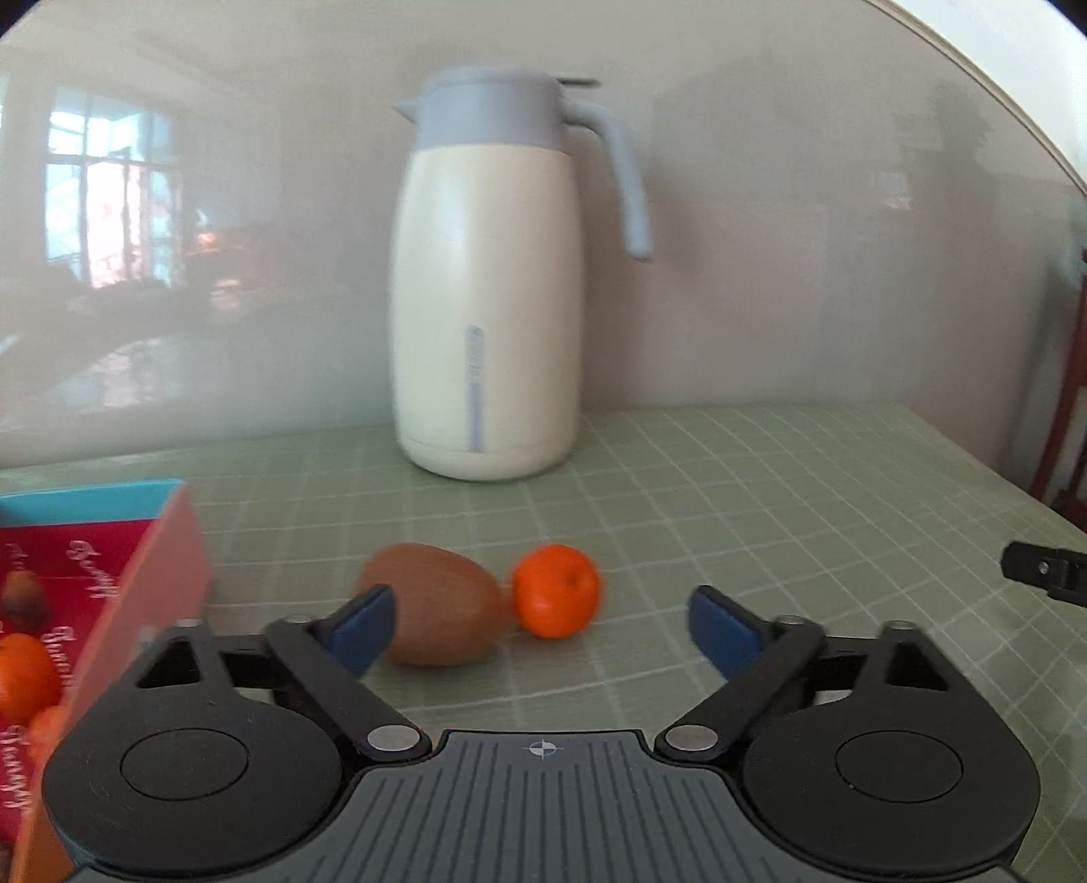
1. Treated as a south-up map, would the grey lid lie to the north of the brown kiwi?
no
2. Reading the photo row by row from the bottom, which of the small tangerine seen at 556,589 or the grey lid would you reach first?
the small tangerine
